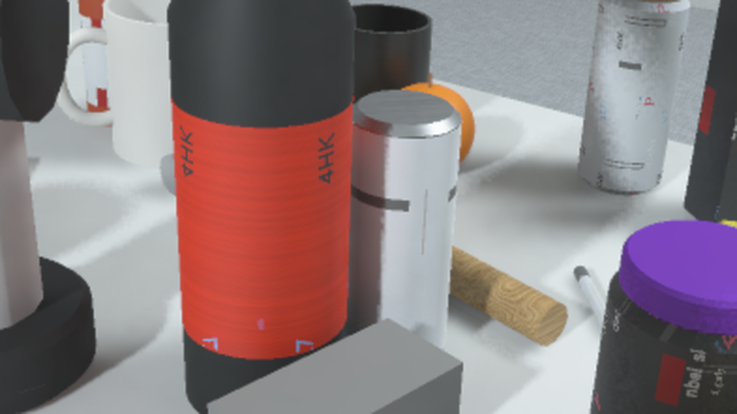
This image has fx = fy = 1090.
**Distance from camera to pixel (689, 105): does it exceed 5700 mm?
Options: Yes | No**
No

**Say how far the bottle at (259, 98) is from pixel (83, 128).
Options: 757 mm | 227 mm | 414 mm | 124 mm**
414 mm

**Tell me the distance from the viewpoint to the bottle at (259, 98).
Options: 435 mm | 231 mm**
435 mm

